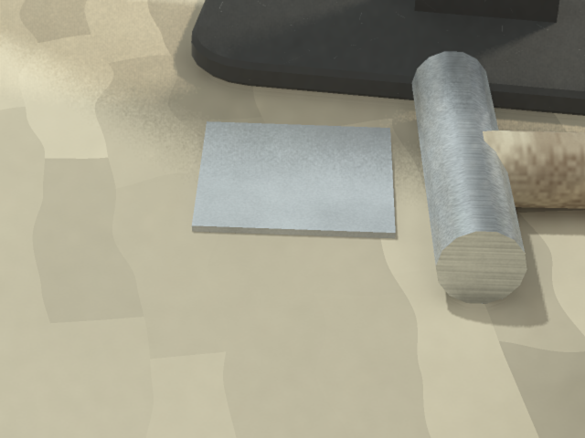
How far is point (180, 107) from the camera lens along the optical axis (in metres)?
0.550

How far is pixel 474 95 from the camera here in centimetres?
51.1

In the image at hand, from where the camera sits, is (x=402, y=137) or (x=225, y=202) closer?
(x=225, y=202)

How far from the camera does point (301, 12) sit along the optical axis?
59.3cm

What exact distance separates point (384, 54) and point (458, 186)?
0.375 ft

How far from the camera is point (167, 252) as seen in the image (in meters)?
0.476

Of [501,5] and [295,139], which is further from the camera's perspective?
[501,5]

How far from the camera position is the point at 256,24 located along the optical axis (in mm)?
584

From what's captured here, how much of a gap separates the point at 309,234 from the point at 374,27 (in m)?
0.128

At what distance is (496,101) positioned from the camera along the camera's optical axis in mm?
551

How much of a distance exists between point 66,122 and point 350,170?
0.104 m

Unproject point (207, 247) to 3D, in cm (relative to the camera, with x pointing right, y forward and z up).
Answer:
(-2.6, 47.9, -0.9)

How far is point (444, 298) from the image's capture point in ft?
1.509

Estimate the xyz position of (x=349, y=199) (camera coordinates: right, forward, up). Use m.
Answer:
(0.019, 0.499, 0.006)

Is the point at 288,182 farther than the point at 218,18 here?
No

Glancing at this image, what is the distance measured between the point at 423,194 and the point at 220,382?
4.57 inches

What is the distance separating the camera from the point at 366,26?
584 millimetres
